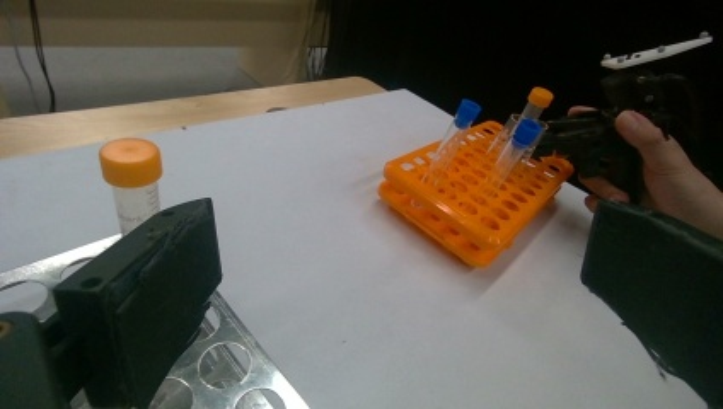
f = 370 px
relative depth point 329,249 wrt the orange cap @ 132,183 - 17 centimeters
camera-to-metal rack @ 231,365 distance - 14 centimeters
point 490,89 range from camera - 116 centimeters
